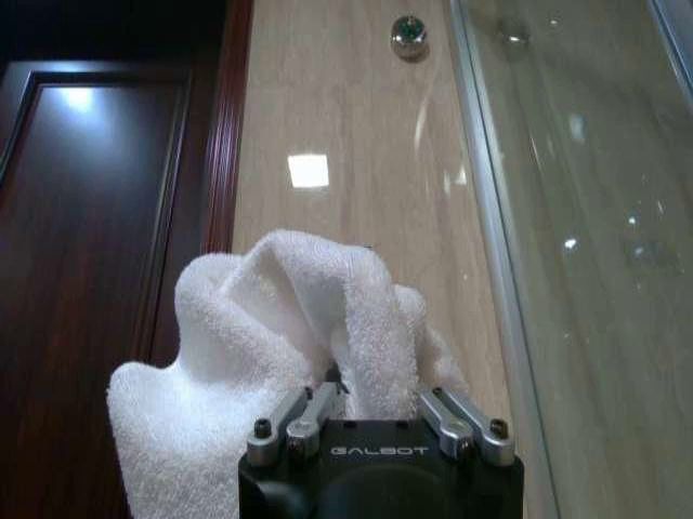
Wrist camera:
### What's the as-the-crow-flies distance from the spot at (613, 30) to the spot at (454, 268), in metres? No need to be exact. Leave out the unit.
0.57

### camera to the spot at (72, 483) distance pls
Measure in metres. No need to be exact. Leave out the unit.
0.54

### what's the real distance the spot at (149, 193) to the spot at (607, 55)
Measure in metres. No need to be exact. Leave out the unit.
0.96

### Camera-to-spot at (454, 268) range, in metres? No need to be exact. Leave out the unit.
0.57

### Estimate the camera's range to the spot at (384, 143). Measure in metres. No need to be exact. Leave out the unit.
0.65

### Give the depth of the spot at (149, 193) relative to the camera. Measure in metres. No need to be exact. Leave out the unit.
0.71

